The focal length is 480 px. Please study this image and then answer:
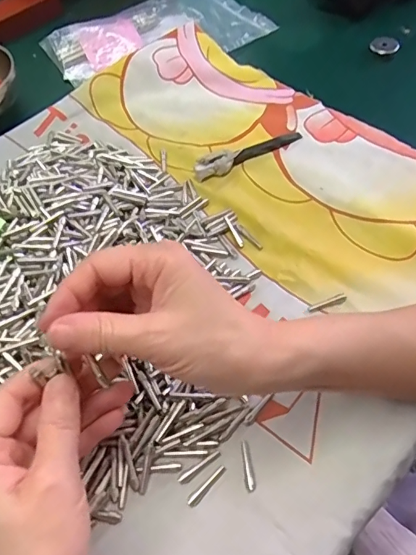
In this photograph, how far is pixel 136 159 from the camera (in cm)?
44.0

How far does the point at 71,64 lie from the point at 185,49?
0.417 ft

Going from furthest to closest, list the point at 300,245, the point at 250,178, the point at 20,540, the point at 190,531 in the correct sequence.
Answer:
the point at 250,178 > the point at 300,245 > the point at 190,531 > the point at 20,540

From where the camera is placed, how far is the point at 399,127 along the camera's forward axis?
1011 mm

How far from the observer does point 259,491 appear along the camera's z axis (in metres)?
0.280

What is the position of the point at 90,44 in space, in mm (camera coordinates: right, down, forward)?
(-130, -257, 529)

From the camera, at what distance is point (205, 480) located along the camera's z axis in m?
0.286

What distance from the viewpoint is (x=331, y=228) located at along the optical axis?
381 mm

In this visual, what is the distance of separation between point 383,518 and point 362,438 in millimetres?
285

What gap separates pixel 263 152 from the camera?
1.422 ft

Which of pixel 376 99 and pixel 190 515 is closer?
pixel 190 515

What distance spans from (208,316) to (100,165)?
0.837 feet

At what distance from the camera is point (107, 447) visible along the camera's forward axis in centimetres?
29.8

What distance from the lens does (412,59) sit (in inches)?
32.85

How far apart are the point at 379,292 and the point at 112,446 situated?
0.213 meters

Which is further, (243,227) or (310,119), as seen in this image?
(310,119)

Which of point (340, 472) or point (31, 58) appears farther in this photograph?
point (31, 58)

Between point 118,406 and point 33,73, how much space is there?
0.439 m

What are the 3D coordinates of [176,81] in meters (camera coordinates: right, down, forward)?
(-0.032, -0.204, 0.497)

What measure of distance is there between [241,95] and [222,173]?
0.379 feet

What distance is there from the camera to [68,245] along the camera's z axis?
355 mm

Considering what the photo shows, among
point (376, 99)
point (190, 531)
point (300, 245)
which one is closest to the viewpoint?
point (190, 531)

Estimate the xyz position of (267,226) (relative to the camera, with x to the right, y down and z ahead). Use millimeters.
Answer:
(48, -41, 387)
